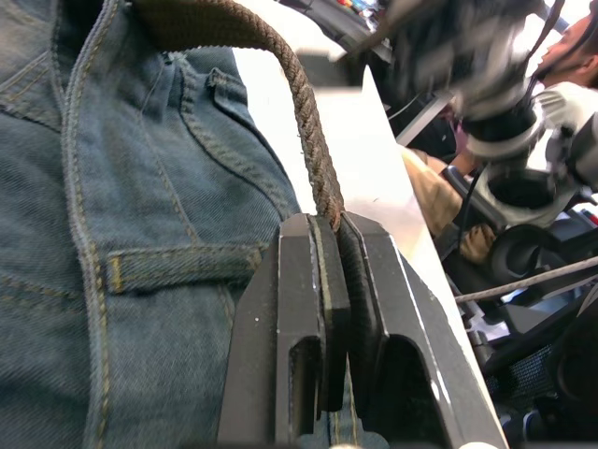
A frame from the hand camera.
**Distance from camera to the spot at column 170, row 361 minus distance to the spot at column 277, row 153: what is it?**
-14 cm.

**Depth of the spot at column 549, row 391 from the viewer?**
43 cm.

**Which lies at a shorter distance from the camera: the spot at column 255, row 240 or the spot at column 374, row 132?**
The spot at column 255, row 240.

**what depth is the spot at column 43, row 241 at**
12 cm.

